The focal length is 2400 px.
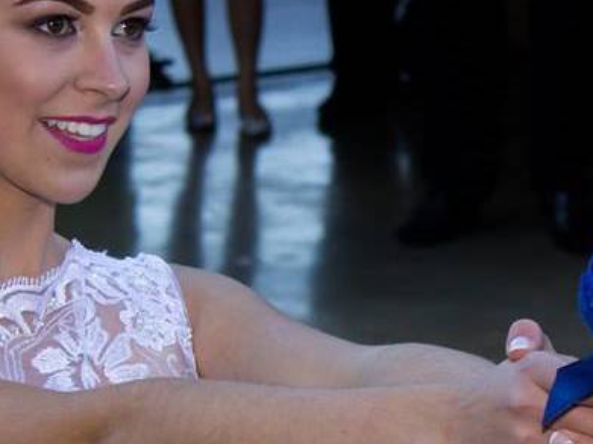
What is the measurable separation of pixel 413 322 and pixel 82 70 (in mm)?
4801

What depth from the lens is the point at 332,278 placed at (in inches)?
308

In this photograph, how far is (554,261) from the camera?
795 cm

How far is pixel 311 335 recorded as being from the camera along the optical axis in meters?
2.69

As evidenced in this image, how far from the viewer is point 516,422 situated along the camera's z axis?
1.96 meters

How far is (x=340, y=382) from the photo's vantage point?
8.44 feet

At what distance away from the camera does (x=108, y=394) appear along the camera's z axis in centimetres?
221

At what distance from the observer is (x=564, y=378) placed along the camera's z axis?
1.95m

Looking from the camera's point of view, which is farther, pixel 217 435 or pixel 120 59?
pixel 120 59

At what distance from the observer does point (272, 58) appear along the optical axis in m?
11.8

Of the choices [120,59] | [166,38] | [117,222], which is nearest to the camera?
[120,59]

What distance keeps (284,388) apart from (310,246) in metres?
6.14

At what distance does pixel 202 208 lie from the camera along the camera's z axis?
8811 mm

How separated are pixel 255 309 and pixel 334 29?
7794mm

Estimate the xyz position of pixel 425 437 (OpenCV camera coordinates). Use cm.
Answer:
(11, 18, 202)

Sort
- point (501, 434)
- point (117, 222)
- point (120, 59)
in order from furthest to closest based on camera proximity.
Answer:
1. point (117, 222)
2. point (120, 59)
3. point (501, 434)

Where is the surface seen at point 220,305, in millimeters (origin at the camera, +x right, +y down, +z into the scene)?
(-88, 97, 2787)

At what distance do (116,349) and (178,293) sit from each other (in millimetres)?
143

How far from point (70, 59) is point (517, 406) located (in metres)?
0.75

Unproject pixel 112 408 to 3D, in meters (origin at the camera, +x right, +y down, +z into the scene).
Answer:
(-0.17, 0.17, 2.19)

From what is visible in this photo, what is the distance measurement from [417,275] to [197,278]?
502 cm

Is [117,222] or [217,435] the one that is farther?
[117,222]

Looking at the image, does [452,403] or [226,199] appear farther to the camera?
[226,199]
